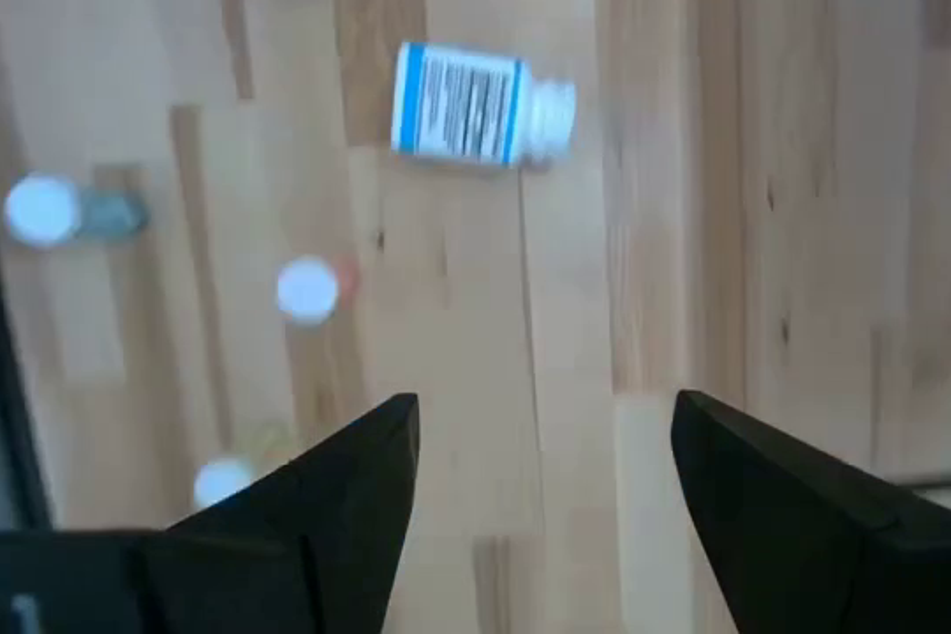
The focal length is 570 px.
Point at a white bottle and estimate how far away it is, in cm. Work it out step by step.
Pixel: (483, 115)
Edges: (396, 95), (573, 124)
Apparent size = √((573 − 396)² + (124 − 95)²) = 179 px
True size ≈ 8.2 cm
Depth = focal length × true size ÷ apparent size = 570 × 8.2 ÷ 179 = 26.1 cm
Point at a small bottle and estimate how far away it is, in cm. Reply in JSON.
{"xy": [60, 212], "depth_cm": 23.0}
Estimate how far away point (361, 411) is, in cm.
31.5
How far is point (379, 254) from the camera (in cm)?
30.1
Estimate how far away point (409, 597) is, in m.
0.336
